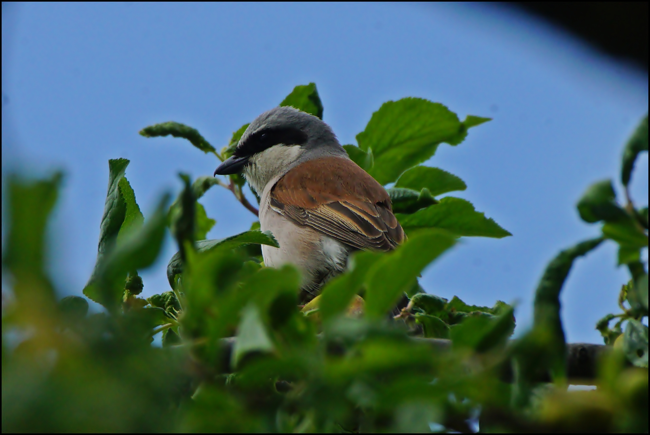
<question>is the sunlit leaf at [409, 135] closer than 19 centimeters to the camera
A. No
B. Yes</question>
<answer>A.</answer>
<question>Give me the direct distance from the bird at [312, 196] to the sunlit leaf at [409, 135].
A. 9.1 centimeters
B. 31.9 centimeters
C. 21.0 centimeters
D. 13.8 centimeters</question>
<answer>D.</answer>
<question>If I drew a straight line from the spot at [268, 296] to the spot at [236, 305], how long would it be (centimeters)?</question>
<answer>0.9 centimeters</answer>
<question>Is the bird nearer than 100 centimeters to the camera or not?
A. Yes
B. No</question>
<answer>A.</answer>
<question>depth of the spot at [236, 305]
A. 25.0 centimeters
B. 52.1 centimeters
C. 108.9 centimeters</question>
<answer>A.</answer>
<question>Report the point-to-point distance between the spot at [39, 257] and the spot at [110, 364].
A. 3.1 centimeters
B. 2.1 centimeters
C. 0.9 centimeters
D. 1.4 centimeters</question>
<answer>A.</answer>
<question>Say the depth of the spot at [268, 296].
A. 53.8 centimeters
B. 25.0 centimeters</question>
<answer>B.</answer>
